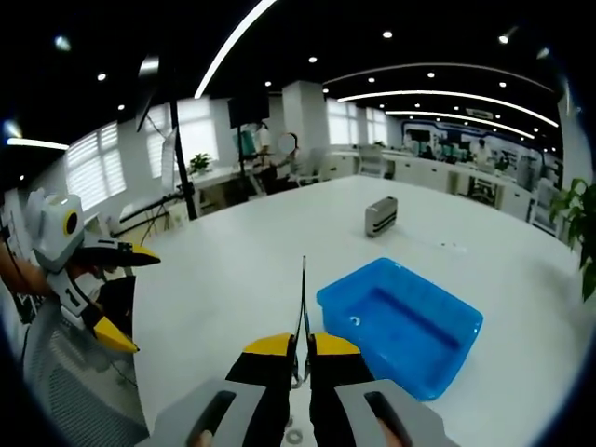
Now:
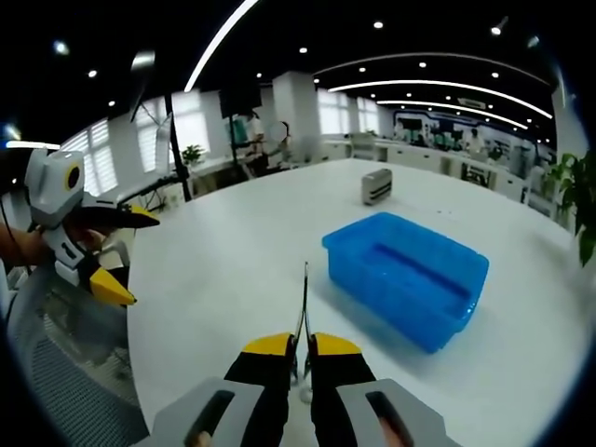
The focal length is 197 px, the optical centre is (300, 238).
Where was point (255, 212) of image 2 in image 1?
[258, 241]
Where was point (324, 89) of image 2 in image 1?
[333, 99]
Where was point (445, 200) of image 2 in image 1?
[450, 229]
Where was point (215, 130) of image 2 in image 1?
[224, 139]
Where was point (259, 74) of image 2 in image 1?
[268, 83]
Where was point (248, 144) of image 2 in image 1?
[255, 156]
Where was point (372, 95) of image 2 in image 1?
[381, 105]
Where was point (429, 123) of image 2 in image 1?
[437, 133]
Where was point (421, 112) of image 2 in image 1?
[429, 122]
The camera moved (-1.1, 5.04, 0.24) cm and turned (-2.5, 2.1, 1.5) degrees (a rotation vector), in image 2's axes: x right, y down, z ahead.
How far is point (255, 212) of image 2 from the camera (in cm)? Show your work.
In image 1: (258, 241)
Lens distortion: small
With the camera's turn undone = (258, 241) rotated by (2.5, -2.1, -1.5) degrees = (250, 234)
Disparity in y = 234 − 212 = 22 px
Pixels from centre = 234 − 238 = -4 px
Depth = (focal length × move down − pixels from centre × move ahead) ÷ disparity = (197 × 5.04 − (-4) × 0.24) ÷ 22 = (992.88 − (-0.96)) ÷ 22 = 993.84 ÷ 22 = 45.2 cm
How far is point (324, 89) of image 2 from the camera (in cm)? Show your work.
In image 1: (333, 99)
Lens distortion: too large to triangulate
Estimated depth ≈ 435.5 cm
